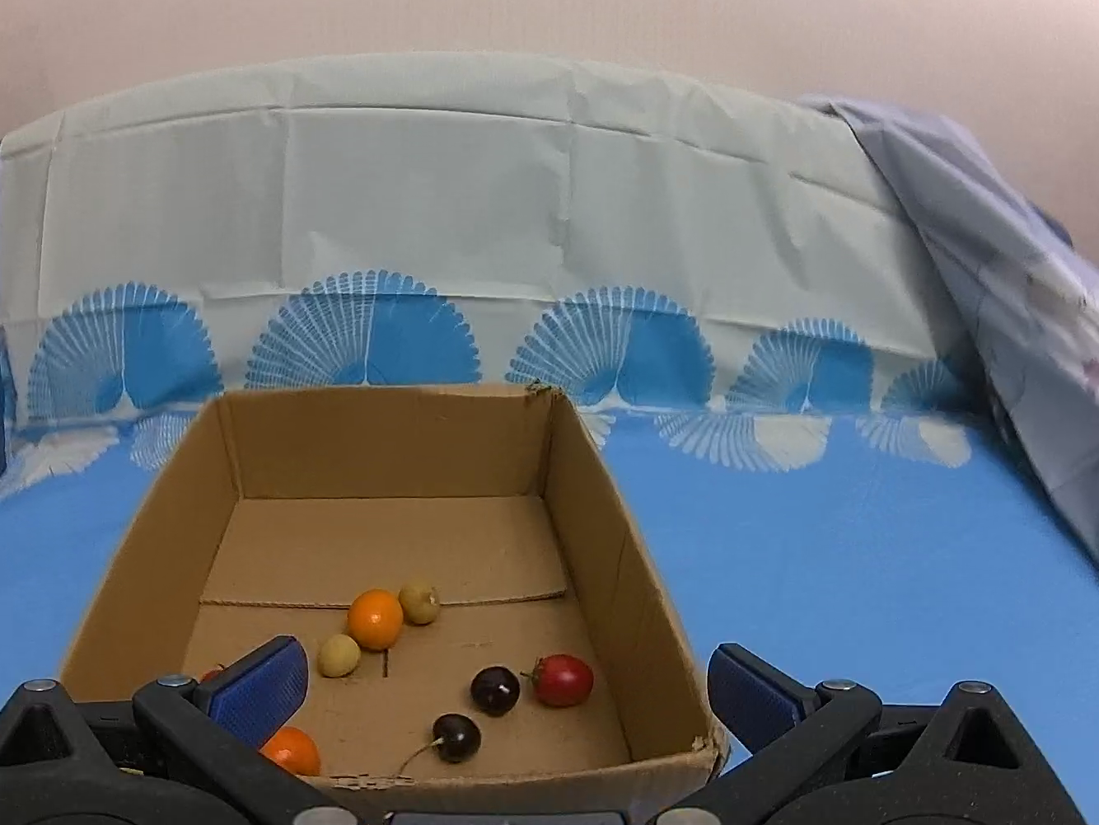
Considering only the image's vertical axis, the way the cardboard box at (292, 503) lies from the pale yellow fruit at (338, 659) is up.
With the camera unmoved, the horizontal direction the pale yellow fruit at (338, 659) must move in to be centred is right.
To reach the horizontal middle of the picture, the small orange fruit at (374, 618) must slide right.
